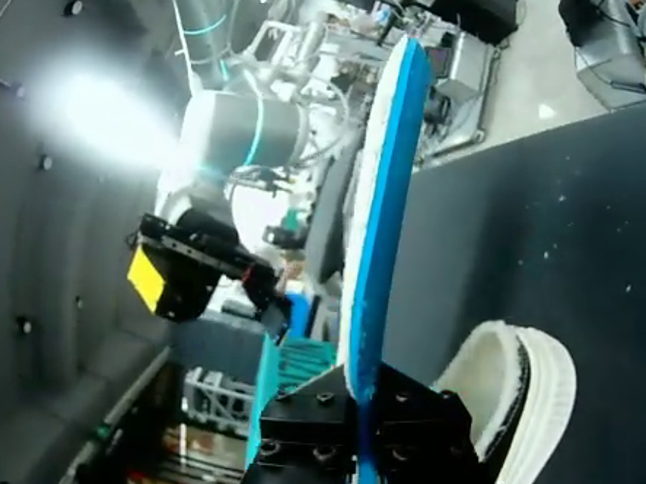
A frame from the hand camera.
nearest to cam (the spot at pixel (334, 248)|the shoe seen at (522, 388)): The shoe seen at (522, 388).
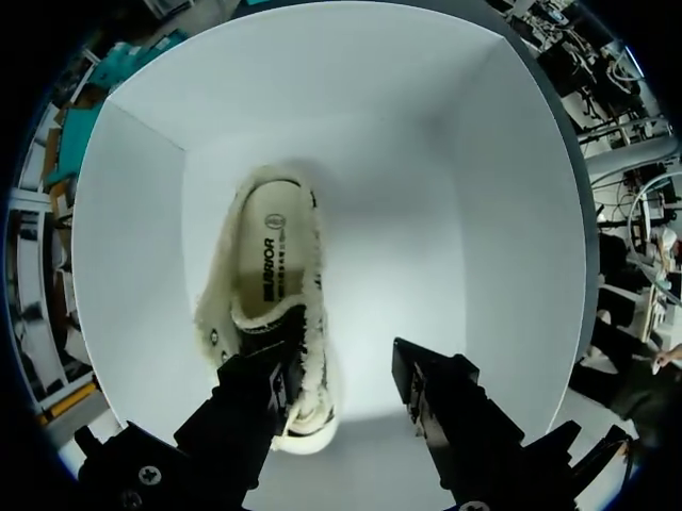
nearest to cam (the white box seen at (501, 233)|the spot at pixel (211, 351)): The spot at pixel (211, 351).
